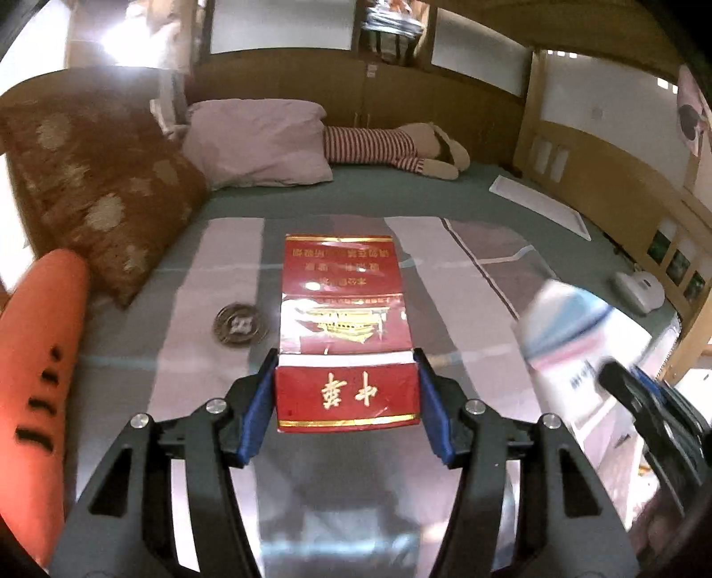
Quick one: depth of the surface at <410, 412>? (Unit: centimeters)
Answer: 9.7 centimetres
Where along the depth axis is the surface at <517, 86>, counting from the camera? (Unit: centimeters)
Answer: 112.2 centimetres
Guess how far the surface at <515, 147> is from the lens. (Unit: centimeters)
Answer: 137.0 centimetres
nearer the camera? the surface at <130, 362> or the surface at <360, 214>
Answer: the surface at <130, 362>
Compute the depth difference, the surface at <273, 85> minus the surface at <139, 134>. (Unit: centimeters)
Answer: 60.7 centimetres
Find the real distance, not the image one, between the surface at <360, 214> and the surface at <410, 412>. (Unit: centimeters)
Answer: 58.6 centimetres
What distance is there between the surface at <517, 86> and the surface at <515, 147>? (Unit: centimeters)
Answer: 44.0 centimetres
